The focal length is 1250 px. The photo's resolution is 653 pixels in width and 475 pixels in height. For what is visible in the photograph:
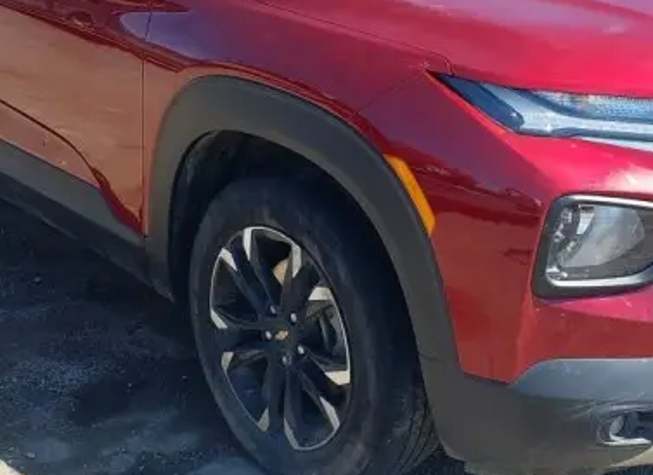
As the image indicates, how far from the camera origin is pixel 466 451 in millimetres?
2724

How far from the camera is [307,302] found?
9.88 feet

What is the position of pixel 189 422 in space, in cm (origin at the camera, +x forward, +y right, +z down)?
(363, -39, 52)

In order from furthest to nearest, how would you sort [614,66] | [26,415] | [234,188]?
[26,415] → [234,188] → [614,66]

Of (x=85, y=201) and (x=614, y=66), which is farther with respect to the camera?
(x=85, y=201)

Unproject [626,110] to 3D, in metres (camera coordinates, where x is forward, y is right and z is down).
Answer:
(2.50, 0.60, -0.25)

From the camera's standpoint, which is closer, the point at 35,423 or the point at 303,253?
the point at 303,253

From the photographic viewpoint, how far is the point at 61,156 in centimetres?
376

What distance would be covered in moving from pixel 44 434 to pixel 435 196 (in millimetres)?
1584

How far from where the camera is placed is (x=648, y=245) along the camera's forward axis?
2489 millimetres

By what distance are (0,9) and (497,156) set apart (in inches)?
79.9

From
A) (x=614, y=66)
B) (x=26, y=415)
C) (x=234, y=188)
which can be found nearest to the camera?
(x=614, y=66)

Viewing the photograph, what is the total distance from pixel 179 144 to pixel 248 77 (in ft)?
1.16

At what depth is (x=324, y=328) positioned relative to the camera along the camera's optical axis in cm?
300

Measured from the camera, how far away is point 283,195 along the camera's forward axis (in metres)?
2.94

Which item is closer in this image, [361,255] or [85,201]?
[361,255]

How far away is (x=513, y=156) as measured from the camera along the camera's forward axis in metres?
2.44

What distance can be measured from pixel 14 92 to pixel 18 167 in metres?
0.25

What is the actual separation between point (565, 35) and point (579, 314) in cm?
58

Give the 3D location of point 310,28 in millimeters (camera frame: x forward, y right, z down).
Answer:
(2830, -36, -477)

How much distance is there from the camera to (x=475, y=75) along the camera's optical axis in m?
2.54

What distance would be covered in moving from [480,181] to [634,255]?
339 mm

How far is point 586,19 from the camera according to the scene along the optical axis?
105 inches
